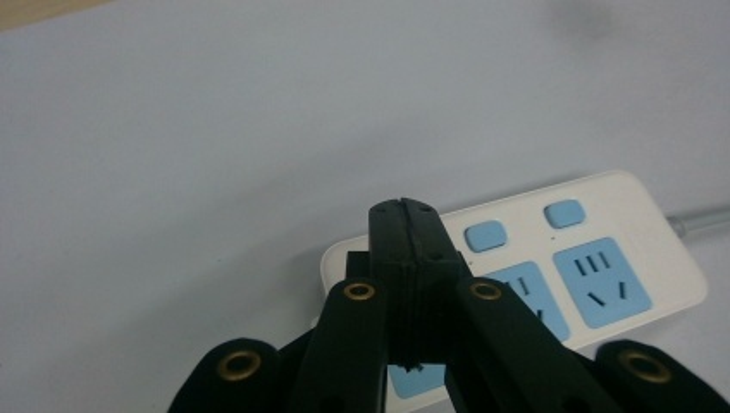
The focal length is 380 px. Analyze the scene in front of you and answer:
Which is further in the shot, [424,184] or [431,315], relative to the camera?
[424,184]

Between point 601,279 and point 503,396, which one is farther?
point 601,279

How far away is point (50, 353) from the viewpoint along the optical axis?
163 mm

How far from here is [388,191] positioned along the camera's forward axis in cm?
20.7

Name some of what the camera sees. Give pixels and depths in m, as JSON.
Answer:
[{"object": "strip", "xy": [594, 258], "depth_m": 0.166}]

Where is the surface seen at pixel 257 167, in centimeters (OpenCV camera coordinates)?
(-5.9, -2.2, 20.6)

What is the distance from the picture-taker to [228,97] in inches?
8.79

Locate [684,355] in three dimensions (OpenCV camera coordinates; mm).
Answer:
(158, 74, 184)

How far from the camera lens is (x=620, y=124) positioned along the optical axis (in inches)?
9.46

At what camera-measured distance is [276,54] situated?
239 mm

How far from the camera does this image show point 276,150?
0.21 meters

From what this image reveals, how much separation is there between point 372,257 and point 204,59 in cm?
21.1

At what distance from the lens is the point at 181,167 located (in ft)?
0.67

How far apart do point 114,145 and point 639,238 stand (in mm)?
273

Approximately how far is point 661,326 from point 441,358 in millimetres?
174

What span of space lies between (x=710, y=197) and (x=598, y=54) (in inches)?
4.67

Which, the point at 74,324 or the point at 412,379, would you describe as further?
the point at 74,324

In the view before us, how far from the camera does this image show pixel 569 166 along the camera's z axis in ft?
0.74
